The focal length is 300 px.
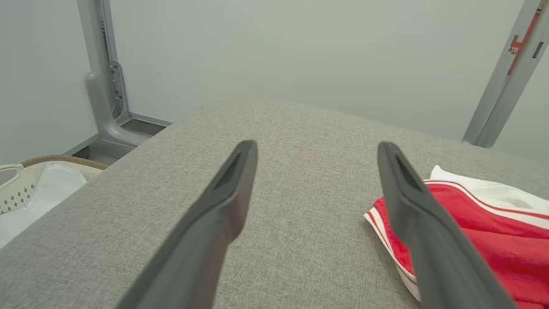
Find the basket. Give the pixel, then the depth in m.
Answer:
[7, 200], 0.615 m

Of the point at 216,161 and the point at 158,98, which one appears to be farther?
the point at 158,98

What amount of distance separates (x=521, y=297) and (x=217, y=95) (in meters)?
0.78

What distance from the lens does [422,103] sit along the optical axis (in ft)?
2.22

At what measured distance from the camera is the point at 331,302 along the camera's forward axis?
0.21 m

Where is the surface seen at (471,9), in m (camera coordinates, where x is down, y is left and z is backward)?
(-0.296, -0.402, -0.547)

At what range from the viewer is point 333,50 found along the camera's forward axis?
683 millimetres

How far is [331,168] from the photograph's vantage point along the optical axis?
0.33 meters

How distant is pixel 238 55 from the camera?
0.77m

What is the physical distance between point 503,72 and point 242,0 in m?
0.61

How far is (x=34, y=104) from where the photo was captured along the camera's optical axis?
0.67 metres

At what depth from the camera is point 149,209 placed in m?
0.28

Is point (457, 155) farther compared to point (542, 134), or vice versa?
point (542, 134)

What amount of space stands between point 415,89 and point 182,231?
0.71 metres

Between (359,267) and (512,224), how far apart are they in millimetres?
140

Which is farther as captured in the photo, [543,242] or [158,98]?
[158,98]

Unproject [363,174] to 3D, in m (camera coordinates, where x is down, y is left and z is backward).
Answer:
(0.022, -0.098, -0.324)

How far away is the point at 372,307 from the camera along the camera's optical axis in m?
0.21
